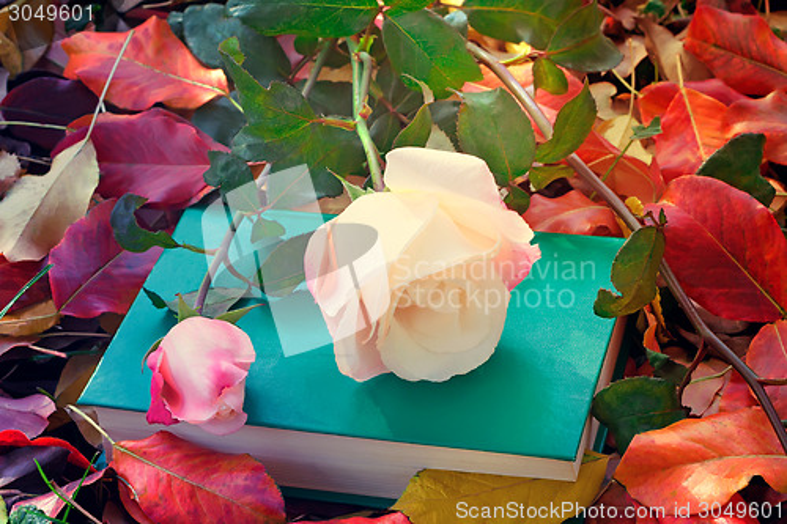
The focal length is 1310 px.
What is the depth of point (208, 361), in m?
0.46
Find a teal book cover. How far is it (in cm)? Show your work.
Location: (386, 405)
Endpoints: (93, 376), (608, 376)
Size in the image = 608 − 93 = 515 px
Actual size ≈ 19.5 cm
Depth = focal length × actual size ÷ size in the image = 1310 × 19.5 ÷ 515 = 49.6 cm
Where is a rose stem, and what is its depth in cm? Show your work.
Location: (361, 109)
Endpoints: (351, 38), (375, 189)
Size in the image = √((375 − 351)² + (189 − 38)²) = 153 px
Actual size ≈ 6.3 cm
Depth = focal length × actual size ÷ size in the image = 1310 × 6.3 ÷ 153 = 53.9 cm
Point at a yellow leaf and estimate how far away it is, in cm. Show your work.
Location: (499, 496)
Endpoints: (394, 505), (597, 490)
Size in the image = √((597 − 394)² + (505 − 490)²) = 204 px
Actual size ≈ 7.6 cm
Depth = focal length × actual size ÷ size in the image = 1310 × 7.6 ÷ 204 = 48.8 cm
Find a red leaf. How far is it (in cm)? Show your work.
Location: (150, 156)
Endpoints: (68, 136), (205, 170)
Size in the image = √((205 − 68)² + (170 − 136)²) = 141 px
Actual size ≈ 6.4 cm
Depth = focal length × actual size ÷ size in the image = 1310 × 6.4 ÷ 141 = 59.5 cm
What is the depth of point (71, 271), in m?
0.55
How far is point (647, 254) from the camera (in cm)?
47.1
